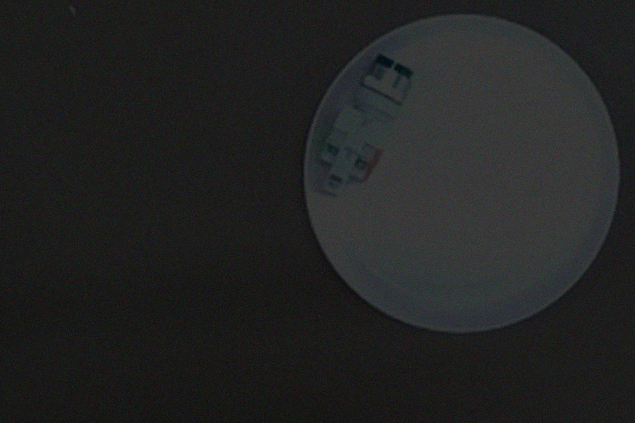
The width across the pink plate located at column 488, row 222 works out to 18.5 centimetres.
